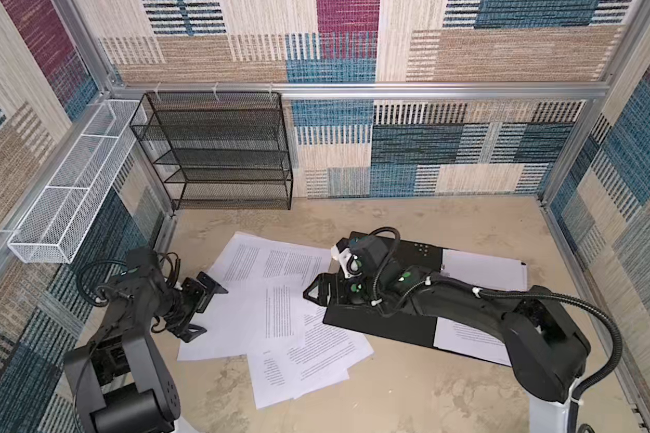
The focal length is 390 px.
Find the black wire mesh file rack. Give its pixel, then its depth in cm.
(210, 149), 112.3 cm
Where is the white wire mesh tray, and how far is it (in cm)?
(114, 129), 91.5 cm
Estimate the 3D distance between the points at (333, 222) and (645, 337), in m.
0.811
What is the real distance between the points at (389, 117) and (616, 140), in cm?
55.4
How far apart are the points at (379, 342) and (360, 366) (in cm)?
7.7
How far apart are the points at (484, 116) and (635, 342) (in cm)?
65.7
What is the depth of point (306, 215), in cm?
120.9
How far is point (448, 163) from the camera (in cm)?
118.3
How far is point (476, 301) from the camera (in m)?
0.572
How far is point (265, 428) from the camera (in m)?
0.830
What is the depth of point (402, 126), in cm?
108.0
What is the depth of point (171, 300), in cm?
75.2
